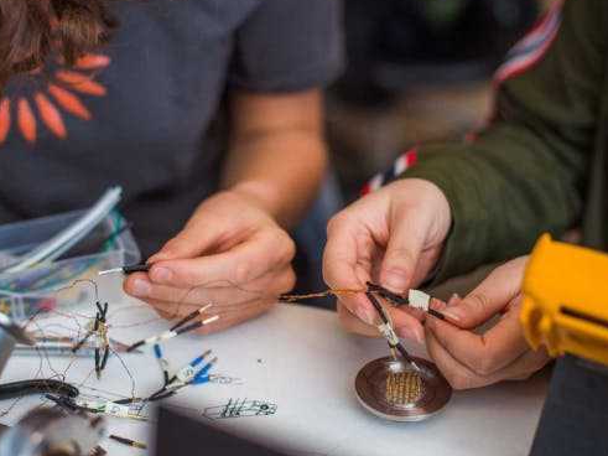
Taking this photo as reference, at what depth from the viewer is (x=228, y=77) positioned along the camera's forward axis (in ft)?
3.61

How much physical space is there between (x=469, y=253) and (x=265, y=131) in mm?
418

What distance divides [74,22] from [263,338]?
0.31m

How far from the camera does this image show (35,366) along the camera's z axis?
2.33 ft

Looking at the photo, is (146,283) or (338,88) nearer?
(146,283)

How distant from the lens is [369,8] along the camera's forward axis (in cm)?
215

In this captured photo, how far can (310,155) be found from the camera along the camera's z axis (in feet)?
3.64

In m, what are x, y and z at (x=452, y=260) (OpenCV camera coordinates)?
(0.13, 0.03, 0.77)

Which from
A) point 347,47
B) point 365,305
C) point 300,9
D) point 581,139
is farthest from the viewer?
point 347,47

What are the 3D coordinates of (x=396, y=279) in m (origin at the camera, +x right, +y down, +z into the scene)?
(0.07, 0.04, 0.68)

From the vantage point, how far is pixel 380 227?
30.0 inches

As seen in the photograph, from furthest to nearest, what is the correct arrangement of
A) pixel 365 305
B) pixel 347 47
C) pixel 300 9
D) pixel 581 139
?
pixel 347 47 → pixel 300 9 → pixel 581 139 → pixel 365 305

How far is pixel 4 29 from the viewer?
26.8 inches

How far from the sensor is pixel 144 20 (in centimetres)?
94

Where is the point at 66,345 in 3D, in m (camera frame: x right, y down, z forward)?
(-0.20, 0.10, 0.72)

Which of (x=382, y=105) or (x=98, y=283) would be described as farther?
(x=382, y=105)

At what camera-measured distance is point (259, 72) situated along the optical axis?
42.1 inches

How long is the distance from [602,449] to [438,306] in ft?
0.59

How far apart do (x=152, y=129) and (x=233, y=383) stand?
402 millimetres

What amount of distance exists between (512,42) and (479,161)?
141 centimetres

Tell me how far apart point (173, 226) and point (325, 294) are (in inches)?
12.4

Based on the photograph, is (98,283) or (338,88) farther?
(338,88)

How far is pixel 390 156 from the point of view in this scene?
2.47m
